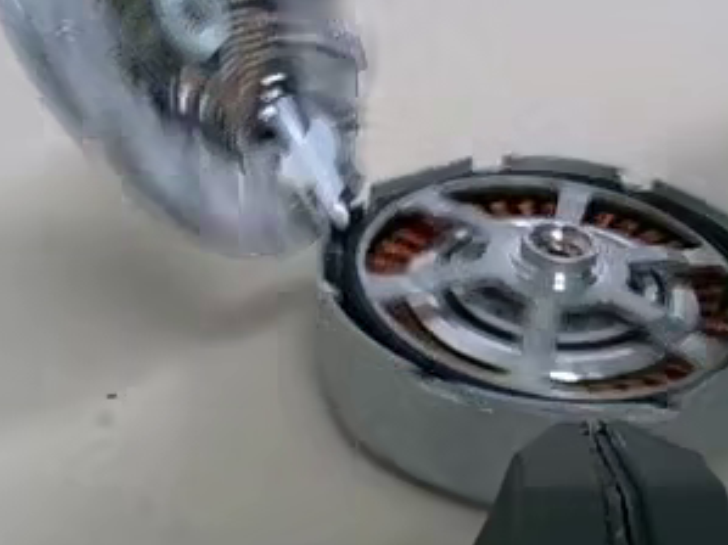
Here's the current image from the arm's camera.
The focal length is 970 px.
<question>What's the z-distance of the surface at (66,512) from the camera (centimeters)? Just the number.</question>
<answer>16.1</answer>
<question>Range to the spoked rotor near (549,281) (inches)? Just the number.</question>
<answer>7.2</answer>
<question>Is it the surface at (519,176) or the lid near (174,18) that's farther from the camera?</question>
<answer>surface at (519,176)</answer>
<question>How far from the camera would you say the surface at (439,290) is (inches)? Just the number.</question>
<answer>7.1</answer>
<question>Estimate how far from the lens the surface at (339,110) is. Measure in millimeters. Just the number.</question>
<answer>198</answer>
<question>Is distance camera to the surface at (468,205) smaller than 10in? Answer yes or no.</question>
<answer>Yes.</answer>
